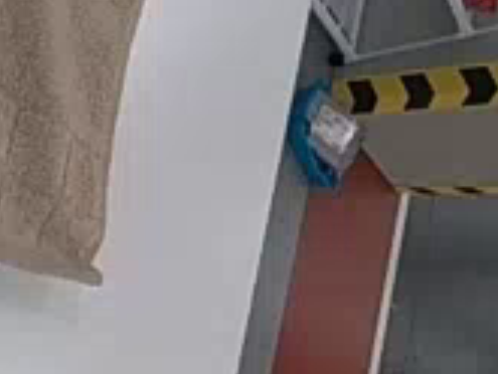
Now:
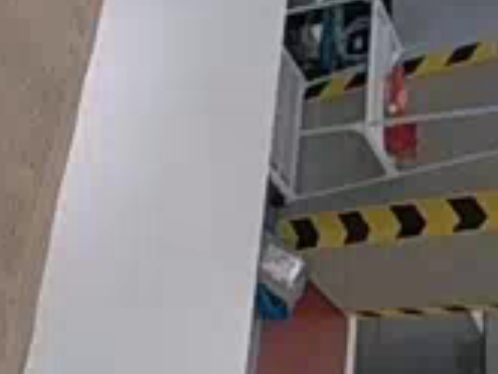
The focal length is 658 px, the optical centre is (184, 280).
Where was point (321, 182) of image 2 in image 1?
[385, 39]
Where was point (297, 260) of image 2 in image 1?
[351, 125]
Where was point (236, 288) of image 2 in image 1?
[273, 76]
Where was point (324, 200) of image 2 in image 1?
[387, 60]
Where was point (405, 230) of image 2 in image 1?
[474, 97]
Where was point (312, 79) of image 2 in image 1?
out of view
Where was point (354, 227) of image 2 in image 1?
[417, 91]
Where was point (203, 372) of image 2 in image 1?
[225, 165]
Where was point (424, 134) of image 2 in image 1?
out of view
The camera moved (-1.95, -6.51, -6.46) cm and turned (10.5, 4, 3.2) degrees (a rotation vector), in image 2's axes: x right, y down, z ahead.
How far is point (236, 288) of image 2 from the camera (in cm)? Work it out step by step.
In image 1: (273, 76)
Lens distortion: small
With the camera's turn undone = (273, 76) rotated by (-10.5, -4, -3.2) degrees = (216, 200)
Parallax in y = 200 - 288 = -88 px
Pixels from centre = 200 - 280 = -80 px
Depth = (focal length * move down - pixels from centre * move ahead) / parallax = (658 * (-6.51) - (-80) * (-6.46)) / (-88) = (-4283.58 - 516.8) / (-88) = -4800.38 / (-88) = 54.5 cm
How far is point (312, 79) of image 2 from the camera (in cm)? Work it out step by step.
In image 1: out of view, so can't triangulate
Estimated depth ~ 275.6 cm
